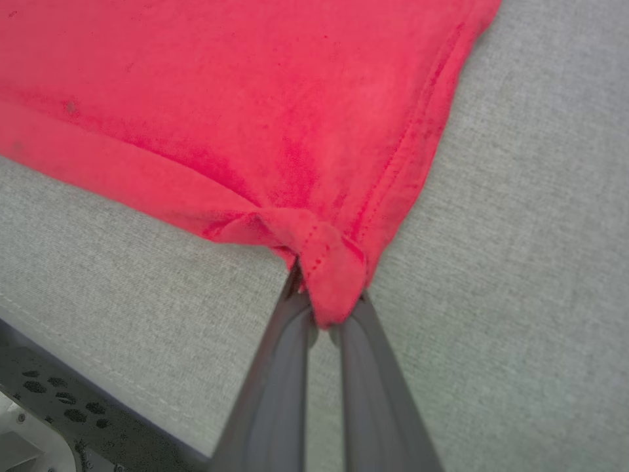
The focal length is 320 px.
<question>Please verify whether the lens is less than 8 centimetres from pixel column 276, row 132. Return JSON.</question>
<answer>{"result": false}</answer>
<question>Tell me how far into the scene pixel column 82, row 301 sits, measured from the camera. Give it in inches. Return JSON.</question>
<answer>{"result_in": 5.6}</answer>
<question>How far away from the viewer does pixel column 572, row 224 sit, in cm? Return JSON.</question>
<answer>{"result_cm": 13.4}</answer>
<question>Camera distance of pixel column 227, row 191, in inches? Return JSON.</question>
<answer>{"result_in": 5.0}</answer>
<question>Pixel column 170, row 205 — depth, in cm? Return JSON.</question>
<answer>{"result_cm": 13.1}</answer>
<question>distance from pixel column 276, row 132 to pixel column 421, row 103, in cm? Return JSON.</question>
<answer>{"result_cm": 6.4}</answer>
